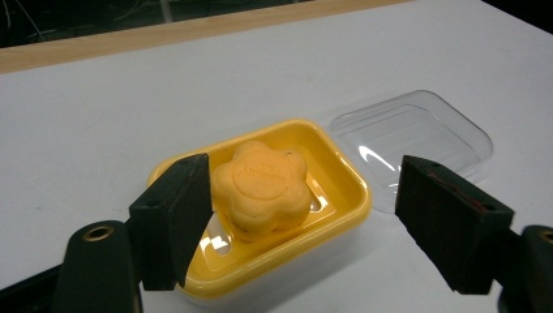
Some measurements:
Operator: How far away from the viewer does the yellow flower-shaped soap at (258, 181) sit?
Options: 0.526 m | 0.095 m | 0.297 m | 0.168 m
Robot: 0.168 m
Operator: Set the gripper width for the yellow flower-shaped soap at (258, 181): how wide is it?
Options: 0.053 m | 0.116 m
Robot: 0.053 m
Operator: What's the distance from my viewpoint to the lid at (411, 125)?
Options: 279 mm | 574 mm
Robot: 279 mm
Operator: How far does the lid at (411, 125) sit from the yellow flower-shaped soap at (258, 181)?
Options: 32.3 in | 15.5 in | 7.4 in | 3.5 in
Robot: 7.4 in
